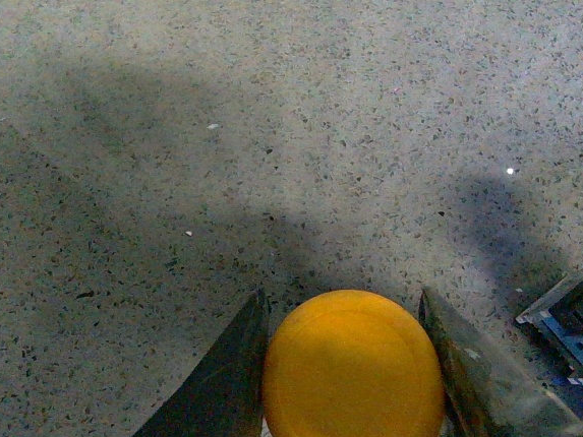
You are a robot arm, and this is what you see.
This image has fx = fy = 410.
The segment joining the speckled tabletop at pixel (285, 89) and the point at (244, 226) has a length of 2.9 inches.
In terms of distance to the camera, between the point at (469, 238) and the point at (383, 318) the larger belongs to the point at (469, 238).
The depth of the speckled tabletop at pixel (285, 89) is 7.8 inches.
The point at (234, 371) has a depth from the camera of 2.8 inches.
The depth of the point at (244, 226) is 6.7 inches.
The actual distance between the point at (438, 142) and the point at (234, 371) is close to 5.9 inches.
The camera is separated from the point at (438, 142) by 7.2 inches.
